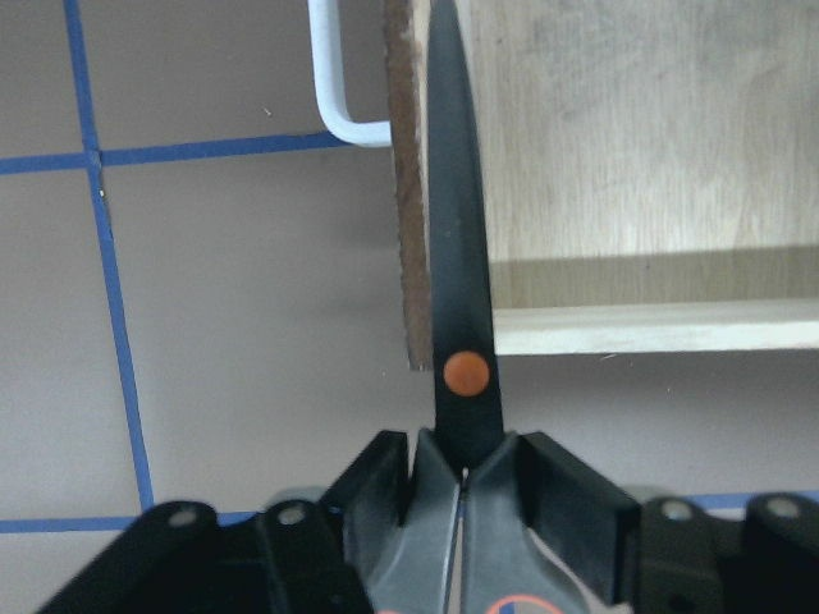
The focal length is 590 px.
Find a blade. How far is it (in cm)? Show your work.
Pixel: (467, 421)
Edge pixels: (430, 236), (484, 234)
Apparent size = sqrt((484 - 430)^2 + (236 - 234)^2) = 54 px
Actual size: about 1.3 cm
Depth = focal length * actual size / apparent size = 590 * 1.3 / 54 = 14.2 cm
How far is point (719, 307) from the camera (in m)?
0.24
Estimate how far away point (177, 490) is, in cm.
39.1
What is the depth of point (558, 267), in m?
0.25
